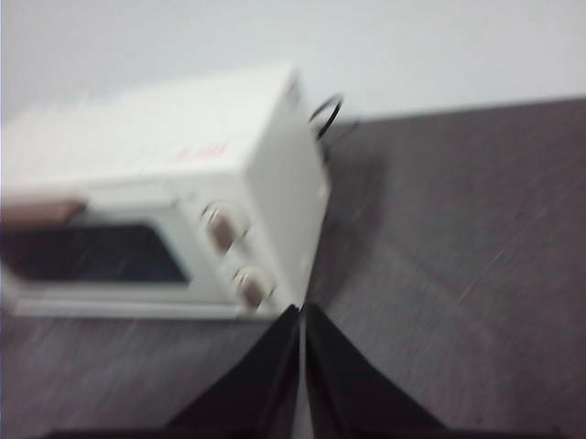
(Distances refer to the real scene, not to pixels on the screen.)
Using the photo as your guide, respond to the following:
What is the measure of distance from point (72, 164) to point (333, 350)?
0.335 meters

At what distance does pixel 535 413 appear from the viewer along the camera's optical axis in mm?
310

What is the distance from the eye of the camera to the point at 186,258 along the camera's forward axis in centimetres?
36.9

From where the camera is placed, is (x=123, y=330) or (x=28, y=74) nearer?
(x=123, y=330)

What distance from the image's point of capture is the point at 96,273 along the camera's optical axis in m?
0.424

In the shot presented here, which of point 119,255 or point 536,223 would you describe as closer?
point 119,255

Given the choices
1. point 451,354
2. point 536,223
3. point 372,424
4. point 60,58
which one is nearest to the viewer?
point 372,424

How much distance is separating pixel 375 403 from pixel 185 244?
0.305 meters

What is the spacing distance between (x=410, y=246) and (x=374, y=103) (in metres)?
0.334

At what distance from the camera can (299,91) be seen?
1.366ft

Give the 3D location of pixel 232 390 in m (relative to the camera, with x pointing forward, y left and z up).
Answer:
(0.076, 0.013, -0.032)

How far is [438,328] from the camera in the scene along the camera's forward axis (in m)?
0.382

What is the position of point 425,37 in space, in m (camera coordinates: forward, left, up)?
(0.624, -0.188, 0.273)

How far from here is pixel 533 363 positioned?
33.9 cm

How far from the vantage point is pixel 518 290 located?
394mm

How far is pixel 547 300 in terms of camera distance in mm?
380

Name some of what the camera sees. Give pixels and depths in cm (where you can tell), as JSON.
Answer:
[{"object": "black cable", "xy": [330, 117]}, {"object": "oven", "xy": [174, 201], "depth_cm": 32.1}]

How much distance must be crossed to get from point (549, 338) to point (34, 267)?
509 mm
